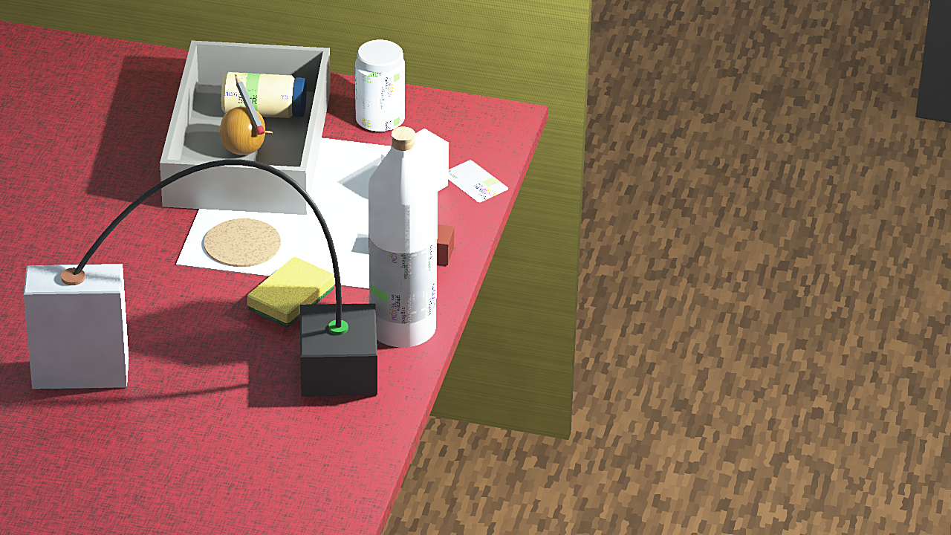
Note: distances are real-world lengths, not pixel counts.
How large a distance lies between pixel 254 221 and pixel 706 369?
4.292 feet

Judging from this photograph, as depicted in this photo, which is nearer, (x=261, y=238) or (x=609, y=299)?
(x=261, y=238)

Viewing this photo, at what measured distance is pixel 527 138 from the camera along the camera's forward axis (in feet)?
14.535

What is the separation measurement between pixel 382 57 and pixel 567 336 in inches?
32.95

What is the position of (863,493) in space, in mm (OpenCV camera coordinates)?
(636, 369, 5092)

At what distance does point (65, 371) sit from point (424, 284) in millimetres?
472

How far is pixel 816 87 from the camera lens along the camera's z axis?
236.66 inches

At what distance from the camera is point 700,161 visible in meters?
5.812

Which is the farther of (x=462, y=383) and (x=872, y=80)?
(x=872, y=80)

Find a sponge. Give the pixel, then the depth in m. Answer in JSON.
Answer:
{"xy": [290, 291], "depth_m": 4.100}

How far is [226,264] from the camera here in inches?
164.69

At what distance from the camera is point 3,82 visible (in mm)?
4517

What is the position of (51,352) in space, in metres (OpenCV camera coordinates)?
(-0.537, 0.108, 3.940)

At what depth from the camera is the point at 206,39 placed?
486.4 cm

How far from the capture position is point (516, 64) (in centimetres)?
474.8

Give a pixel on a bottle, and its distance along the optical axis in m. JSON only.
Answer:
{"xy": [403, 244], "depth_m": 3.952}

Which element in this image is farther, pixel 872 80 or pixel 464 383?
pixel 872 80

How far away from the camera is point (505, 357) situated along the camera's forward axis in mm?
5108

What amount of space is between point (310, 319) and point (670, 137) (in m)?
1.992
